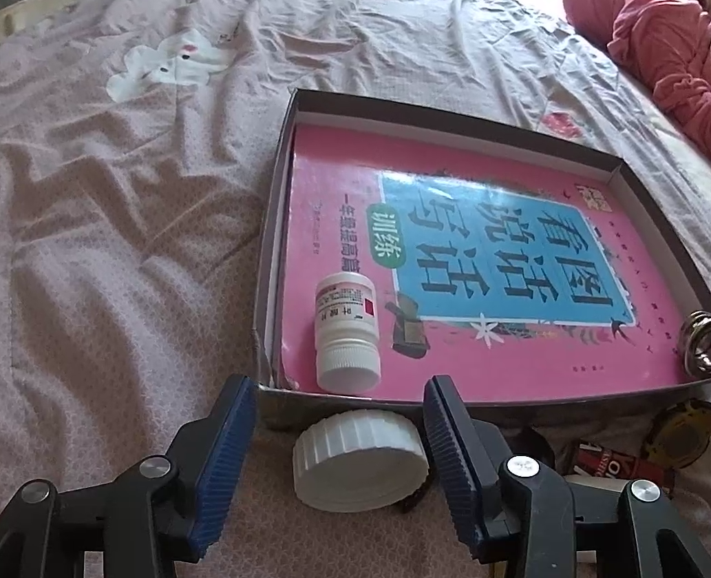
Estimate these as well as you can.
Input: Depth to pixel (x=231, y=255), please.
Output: 21.5 centimetres
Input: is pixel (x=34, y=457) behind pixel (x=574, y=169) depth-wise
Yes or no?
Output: No
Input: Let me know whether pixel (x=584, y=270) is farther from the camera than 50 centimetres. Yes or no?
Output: No
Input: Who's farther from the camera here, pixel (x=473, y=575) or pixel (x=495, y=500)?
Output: Pixel (x=473, y=575)
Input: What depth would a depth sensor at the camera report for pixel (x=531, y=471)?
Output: 7.3 centimetres
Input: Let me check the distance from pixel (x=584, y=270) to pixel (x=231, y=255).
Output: 22.4 centimetres
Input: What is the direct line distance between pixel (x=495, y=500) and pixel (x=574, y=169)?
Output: 34.4 centimetres
